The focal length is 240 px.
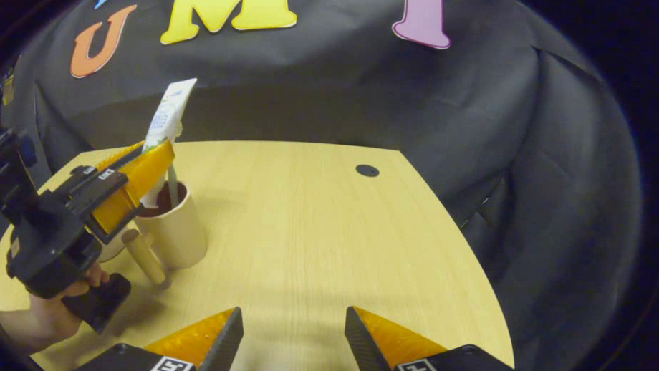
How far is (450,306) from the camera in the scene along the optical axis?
0.756 ft

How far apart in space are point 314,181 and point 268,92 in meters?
0.290

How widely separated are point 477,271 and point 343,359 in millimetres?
263

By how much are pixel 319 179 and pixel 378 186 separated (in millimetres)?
117

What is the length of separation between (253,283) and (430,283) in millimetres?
225

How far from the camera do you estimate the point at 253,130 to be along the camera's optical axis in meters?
0.564

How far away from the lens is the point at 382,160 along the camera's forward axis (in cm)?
56.3

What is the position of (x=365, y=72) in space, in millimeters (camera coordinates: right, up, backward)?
(97, 314, -495)

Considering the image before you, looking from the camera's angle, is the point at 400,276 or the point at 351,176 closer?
the point at 400,276

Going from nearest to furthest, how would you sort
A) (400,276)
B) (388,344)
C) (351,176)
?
(388,344) < (400,276) < (351,176)

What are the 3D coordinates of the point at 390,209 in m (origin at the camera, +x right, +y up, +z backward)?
(0.104, -0.044, -0.381)

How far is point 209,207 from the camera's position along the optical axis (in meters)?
0.320

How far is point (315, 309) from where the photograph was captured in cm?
20.1

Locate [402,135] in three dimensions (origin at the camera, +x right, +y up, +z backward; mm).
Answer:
(203, 159, -603)

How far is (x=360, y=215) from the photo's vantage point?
0.353 meters

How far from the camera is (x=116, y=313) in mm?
133

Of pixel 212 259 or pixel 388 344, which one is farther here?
pixel 212 259

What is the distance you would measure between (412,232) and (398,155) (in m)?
0.324

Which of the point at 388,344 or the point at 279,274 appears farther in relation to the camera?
the point at 279,274

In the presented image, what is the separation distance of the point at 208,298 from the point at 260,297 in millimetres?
58

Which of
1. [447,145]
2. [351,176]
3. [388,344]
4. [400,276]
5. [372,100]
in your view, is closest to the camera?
[388,344]

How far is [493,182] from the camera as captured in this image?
687 millimetres

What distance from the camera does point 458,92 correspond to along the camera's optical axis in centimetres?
51.6
